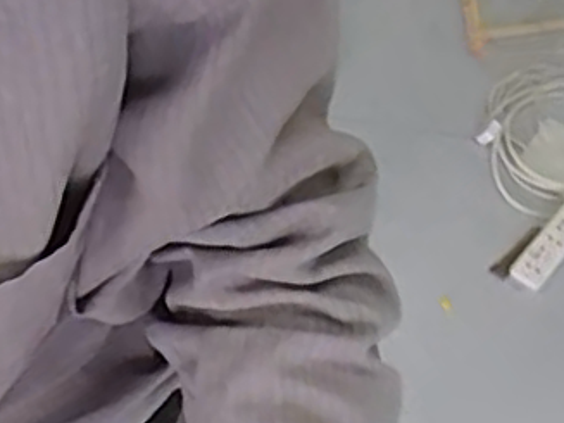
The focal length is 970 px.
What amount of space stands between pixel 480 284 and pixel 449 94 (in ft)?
1.395

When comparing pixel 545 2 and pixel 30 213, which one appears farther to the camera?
pixel 545 2

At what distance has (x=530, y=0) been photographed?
2102 millimetres

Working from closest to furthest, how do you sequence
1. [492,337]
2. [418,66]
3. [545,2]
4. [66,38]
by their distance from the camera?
[66,38], [492,337], [418,66], [545,2]

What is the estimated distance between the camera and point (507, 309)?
1.564m

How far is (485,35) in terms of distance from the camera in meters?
1.934

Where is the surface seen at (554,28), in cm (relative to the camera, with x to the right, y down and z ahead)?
(57.1, -38.3, 201.7)

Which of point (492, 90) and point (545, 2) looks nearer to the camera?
point (492, 90)

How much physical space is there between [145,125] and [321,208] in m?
0.116

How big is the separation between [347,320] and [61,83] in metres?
0.194

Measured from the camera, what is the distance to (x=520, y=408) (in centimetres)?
146.8

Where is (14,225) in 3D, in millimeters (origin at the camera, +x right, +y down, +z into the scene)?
(-67, 3, 246)

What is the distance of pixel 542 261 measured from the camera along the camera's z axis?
1.572 m

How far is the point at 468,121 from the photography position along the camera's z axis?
1.789m

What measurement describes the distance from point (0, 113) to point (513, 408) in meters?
1.342

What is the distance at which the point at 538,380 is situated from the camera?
1.494 m

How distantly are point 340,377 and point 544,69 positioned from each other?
1.637 m

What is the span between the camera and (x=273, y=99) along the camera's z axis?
0.299 metres

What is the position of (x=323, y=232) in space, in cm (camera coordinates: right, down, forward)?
(1.6, 0.8, 36.7)

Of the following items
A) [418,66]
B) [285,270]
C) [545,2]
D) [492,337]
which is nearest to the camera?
[285,270]

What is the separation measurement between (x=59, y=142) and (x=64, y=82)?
0.68 inches

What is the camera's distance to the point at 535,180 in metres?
1.711
